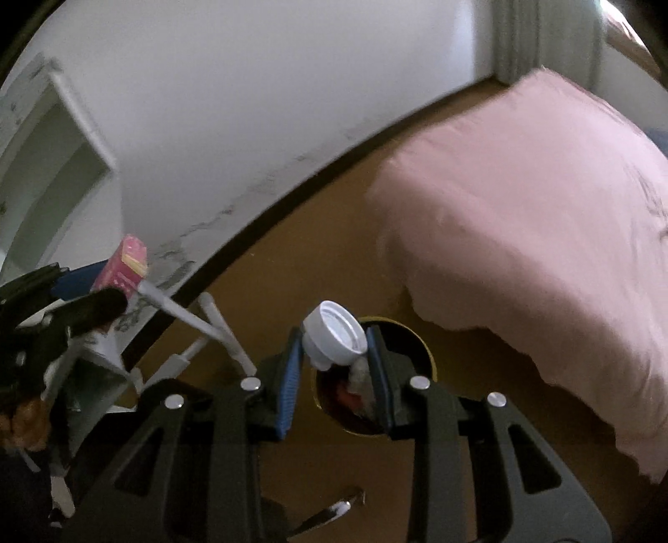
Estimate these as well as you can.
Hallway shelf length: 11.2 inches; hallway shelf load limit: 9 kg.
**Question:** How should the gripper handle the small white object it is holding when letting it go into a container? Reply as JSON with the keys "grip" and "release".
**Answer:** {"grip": "hold it gently but firmly by its sides so it doesn't slip", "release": "move it over the container's opening, then open the jaws slowly"}

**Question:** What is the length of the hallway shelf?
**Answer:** The hallway shelf is 11.2 inches long.

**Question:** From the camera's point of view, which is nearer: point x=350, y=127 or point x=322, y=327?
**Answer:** Point x=322, y=327

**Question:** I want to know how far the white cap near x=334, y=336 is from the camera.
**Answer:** 10.3cm

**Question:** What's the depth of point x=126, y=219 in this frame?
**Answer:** 58.2cm

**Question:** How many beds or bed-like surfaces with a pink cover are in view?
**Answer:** There is one.

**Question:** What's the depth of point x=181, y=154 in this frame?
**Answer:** 61.1cm

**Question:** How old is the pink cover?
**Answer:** I can't tell the cover's age from a photo.

